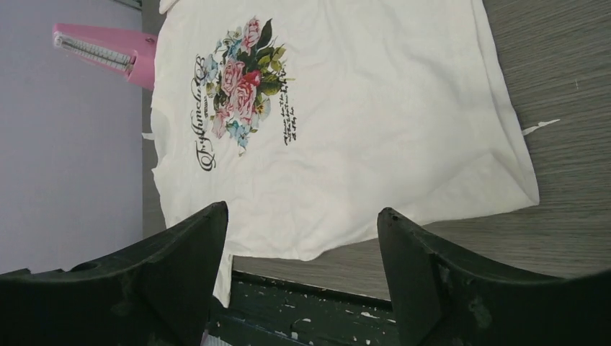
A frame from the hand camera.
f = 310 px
From where the camera is, is the surface at 470,27 the more distant one compared to the surface at 68,148?
no
From where the camera is, is the surface at 238,129 the more distant one compared to the surface at 414,327?
yes
From where the camera is, is the surface at 324,130 the more distant one compared to the surface at 436,37?
yes
If I'm looking through this camera, how far away is the surface at 431,177? [cm] A rough figure will do. Tell me briefly.
Close to 29 cm.
What's the length of the vector from the surface at 238,129 to the surface at 414,327? [cm] A rough figure will do. Tell me briefly.
roughly 44 cm
